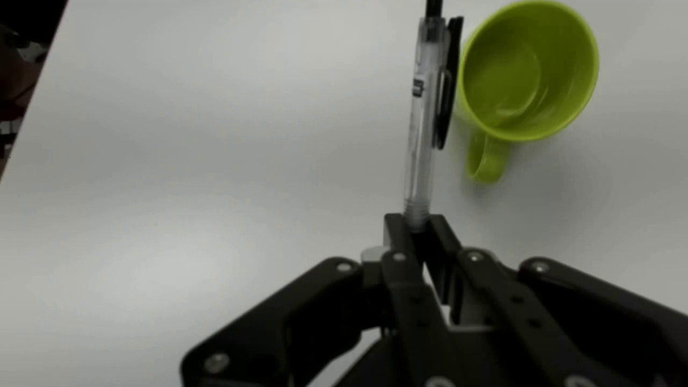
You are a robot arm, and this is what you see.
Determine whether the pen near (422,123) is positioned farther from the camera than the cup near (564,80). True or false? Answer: false
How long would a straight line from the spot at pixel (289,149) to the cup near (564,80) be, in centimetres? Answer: 22.7 cm
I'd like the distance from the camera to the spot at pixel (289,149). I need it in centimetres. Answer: 36.7 cm
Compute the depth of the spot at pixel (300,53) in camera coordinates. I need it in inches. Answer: 13.5 in
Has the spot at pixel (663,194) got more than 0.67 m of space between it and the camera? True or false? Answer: false
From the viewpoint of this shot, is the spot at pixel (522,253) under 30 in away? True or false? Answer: true
